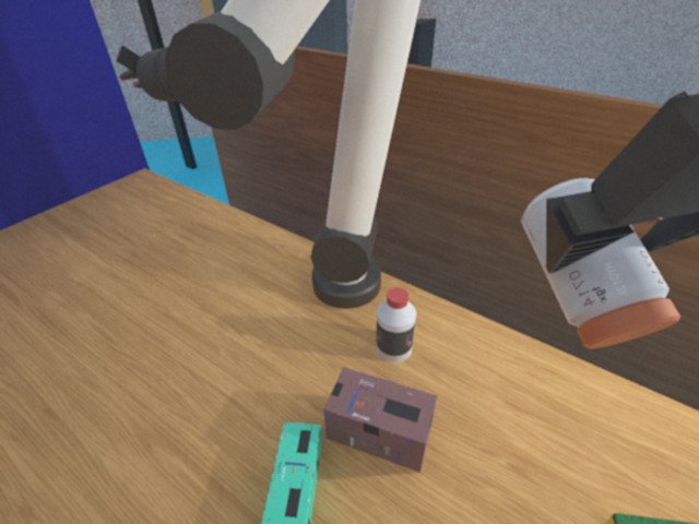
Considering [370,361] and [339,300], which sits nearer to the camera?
[370,361]

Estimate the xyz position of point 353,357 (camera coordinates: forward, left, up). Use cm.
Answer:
(63.0, -0.6, -14.5)

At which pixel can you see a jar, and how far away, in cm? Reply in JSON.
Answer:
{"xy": [604, 282], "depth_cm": 26.0}

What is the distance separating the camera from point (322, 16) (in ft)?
6.705

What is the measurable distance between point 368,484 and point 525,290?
0.595m

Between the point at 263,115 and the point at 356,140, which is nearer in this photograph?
the point at 356,140

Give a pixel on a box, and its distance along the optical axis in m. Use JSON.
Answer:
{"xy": [380, 418], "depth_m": 0.478}

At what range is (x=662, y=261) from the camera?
71.8cm

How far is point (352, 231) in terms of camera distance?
0.634 metres

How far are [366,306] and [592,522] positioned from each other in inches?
16.04

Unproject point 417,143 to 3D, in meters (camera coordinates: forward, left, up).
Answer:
(0.880, -0.144, 0.250)

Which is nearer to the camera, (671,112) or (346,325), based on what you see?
(671,112)

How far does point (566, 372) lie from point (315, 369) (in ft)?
1.195

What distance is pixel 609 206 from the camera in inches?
8.13

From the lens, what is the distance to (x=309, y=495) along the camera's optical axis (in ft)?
1.464

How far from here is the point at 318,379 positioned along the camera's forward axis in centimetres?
60.1

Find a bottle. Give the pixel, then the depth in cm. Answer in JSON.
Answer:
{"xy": [395, 326], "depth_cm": 57.2}

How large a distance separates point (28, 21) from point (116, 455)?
0.851 meters

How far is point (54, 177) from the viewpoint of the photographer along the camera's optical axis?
3.149ft

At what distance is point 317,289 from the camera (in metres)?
0.711
